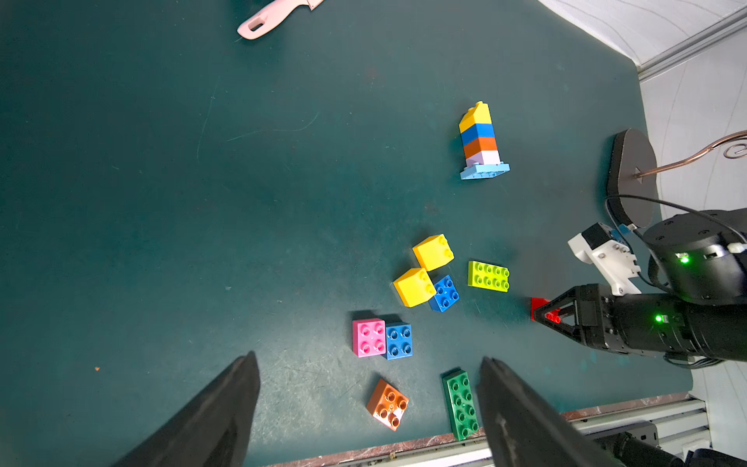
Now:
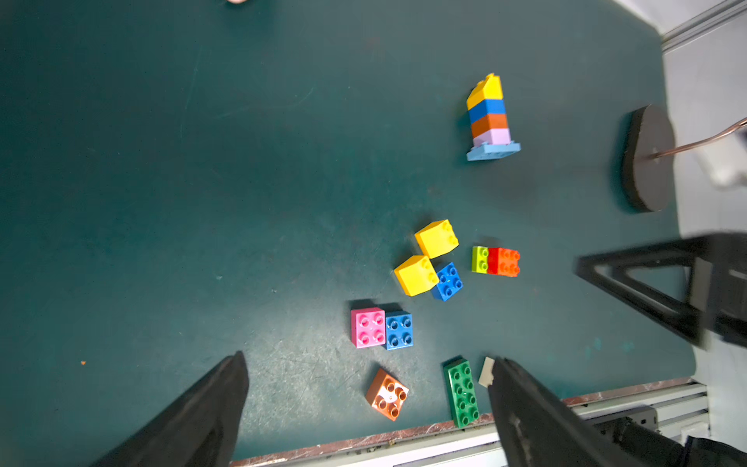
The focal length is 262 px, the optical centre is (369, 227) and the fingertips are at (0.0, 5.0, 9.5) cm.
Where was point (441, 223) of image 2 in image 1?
[436, 237]
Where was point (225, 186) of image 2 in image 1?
[236, 203]
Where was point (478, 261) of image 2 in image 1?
[473, 275]
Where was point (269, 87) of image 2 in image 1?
[278, 113]
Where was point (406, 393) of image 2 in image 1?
[406, 403]
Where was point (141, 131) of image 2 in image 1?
[162, 152]
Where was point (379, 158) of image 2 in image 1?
[378, 177]
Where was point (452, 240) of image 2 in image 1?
[448, 254]
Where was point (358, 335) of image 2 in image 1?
[360, 344]
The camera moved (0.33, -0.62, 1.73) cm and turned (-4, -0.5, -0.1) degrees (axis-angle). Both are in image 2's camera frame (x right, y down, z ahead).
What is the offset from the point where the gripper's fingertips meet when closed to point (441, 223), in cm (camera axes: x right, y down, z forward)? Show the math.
In image 1: (436, 237)
Lens distortion: small
With the camera's turn undone = (436, 237) rotated by (4, 0.5, 0.1) degrees = (438, 219)
Disparity in y = 219 - 223 = -4 px, too small to triangulate
Depth ~ 28.6 cm
Right of the camera = (x - centre x) * depth / focal length = (441 - 369) * 28.6 / 262 = 7.9 cm
Down from the camera = (y - centre y) * depth / focal length = (223 - 227) * 28.6 / 262 = -0.4 cm
Offset = (right, down, depth) - fingertips = (7.9, -0.4, 28.6) - (0.0, 5.0, 9.5) = (7.9, -5.4, 19.1) cm
Between the fingers? no
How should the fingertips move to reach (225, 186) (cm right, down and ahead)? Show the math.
In image 1: (236, 203)
Lens distortion: small
With the camera's turn undone = (236, 203) rotated by (4, 0.5, 0.1) degrees = (238, 184)
Disparity in x = 238 - 225 = 13 px
Pixels from centre = 238 - 369 = -131 px
Depth = (focal length * move right - pixels from centre * move ahead) / disparity = (262 * 0.33 - (-131) * 1.73) / 13 = (86.46 - (-226.63)) / 13 = 313.09 / 13 = 24.1 cm
Right of the camera ~ -13.3 cm
Down from the camera ~ -3.5 cm
Offset = (right, down, depth) - fingertips = (-13.3, -3.5, 24.1) - (0.0, 5.0, 9.5) = (-13.3, -8.5, 14.6) cm
Between the fingers? no
